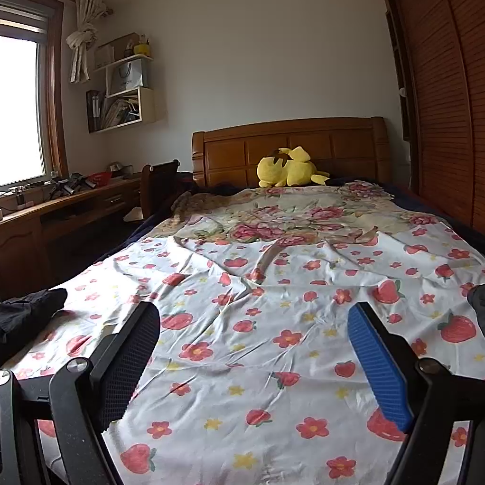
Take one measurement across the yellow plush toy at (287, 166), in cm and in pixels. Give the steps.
True size ≈ 36.7 cm
Opposite edges: (257, 168), (314, 165)
Size in pixels = √((314 − 257)² + (168 − 165)²) = 57 px
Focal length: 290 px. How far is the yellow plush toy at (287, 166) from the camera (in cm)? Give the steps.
Distance from the camera = focal length × true size ÷ size in pixels = 290 × 36.7 ÷ 57 = 186.7 cm
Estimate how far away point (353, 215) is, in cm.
128.8
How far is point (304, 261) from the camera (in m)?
0.86
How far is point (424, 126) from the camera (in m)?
1.39
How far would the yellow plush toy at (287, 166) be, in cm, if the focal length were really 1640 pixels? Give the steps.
Distance from the camera = focal length × true size ÷ size in pixels = 1640 × 36.7 ÷ 57 = 1055.9 cm
